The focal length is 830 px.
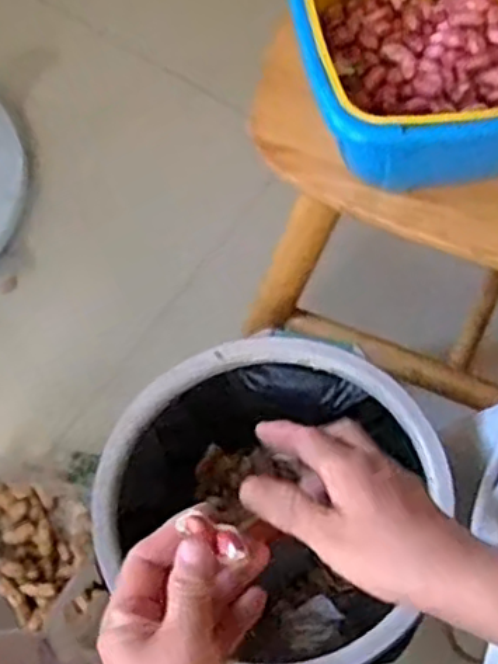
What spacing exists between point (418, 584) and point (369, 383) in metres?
0.27

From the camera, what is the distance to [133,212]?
3.558ft

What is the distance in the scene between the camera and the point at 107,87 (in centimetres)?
115.7

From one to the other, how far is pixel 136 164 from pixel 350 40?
1.864 ft

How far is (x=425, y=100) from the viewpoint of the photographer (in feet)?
1.78

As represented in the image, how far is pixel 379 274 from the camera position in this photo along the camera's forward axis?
1061mm

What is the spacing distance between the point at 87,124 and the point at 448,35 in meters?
0.67

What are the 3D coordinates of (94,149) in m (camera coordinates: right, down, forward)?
(-0.193, -0.221, 1.116)

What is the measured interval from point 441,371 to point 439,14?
299 mm

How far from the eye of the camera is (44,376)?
3.192 feet

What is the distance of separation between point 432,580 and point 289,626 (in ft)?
1.23

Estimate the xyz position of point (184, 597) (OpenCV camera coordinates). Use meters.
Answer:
(-0.031, 0.128, 0.382)

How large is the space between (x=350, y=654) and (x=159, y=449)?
224 mm

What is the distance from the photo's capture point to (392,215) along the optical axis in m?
0.55

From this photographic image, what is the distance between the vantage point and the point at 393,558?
0.39 metres

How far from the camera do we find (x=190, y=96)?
44.82 inches

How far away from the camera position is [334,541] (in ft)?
1.30

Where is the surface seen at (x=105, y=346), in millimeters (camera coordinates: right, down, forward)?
(-168, 22, 999)
